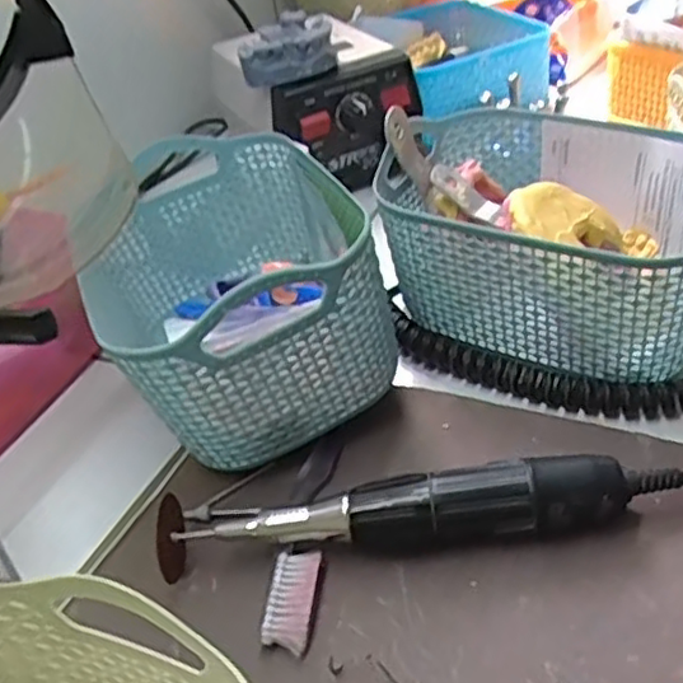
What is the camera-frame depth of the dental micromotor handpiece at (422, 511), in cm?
29.9
